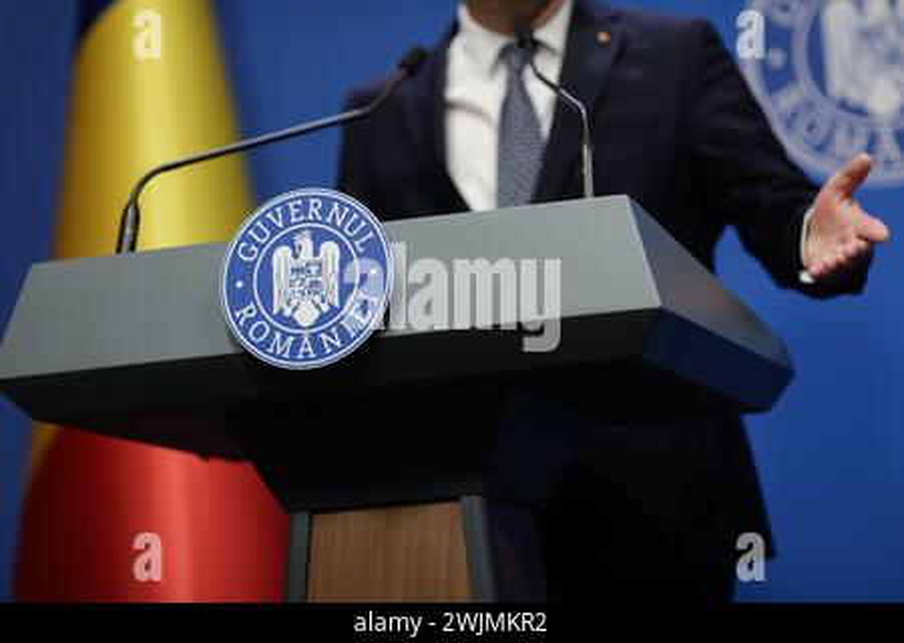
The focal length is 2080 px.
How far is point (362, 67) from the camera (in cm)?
416.1
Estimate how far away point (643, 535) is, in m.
3.04
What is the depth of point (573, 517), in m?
3.05
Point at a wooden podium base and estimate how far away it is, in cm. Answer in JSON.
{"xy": [416, 555], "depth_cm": 240.8}
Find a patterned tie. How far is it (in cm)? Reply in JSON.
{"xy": [517, 135], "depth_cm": 323.8}
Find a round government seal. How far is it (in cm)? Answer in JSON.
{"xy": [306, 278], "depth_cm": 237.7}
